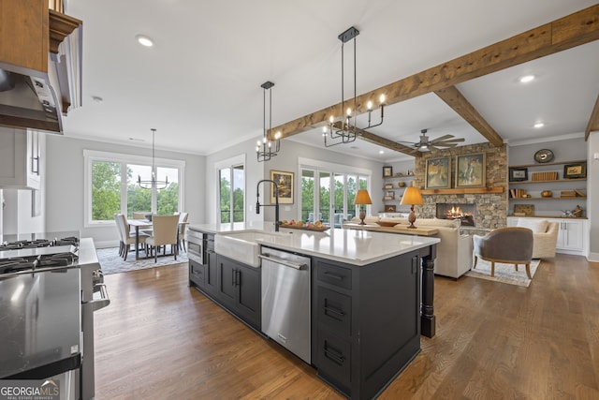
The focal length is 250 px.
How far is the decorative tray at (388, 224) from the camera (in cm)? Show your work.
Edges: (376, 222), (398, 224)
Actual size: about 39.0 cm
Size in pixels = sqrt((398 - 376)^2 + (224 - 222)^2) = 22 px
Depth = focal length * actual size / size in pixels = 250 * 39.0 / 22 = 443.2 cm
